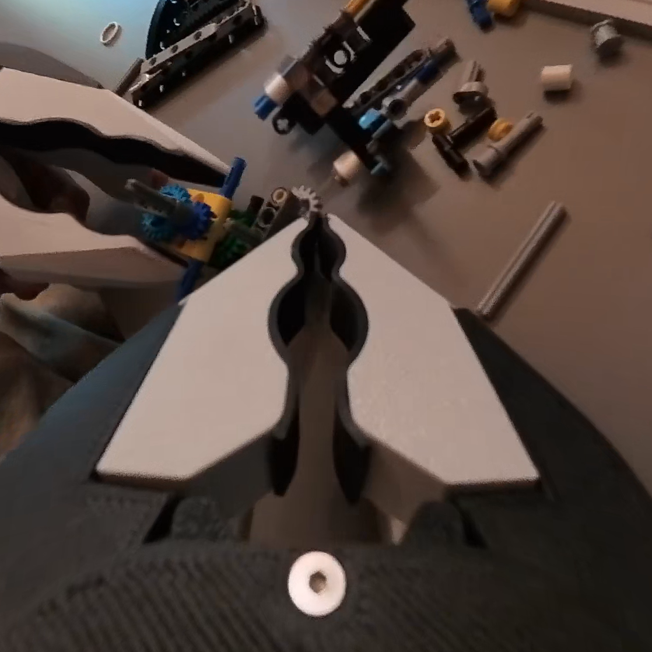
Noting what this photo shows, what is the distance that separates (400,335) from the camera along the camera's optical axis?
89mm

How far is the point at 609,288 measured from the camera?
12.6 centimetres

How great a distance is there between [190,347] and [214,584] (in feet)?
0.136

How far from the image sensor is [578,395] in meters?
0.127

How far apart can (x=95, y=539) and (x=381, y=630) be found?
3.5 cm

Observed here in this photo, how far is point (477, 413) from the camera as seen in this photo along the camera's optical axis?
76 mm

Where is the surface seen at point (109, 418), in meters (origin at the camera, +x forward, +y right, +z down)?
(0.074, -0.033, 0.013)

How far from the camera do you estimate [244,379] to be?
0.080 m

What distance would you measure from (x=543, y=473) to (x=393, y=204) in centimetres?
11.3

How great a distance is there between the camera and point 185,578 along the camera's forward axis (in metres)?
0.055

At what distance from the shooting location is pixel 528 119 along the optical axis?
0.139 metres

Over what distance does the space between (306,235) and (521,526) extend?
0.079 meters

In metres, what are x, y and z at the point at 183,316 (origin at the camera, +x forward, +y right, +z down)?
(0.092, -0.028, -0.003)

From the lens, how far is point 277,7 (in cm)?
21.1

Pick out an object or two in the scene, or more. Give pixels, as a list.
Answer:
- grey cog [308, 200]
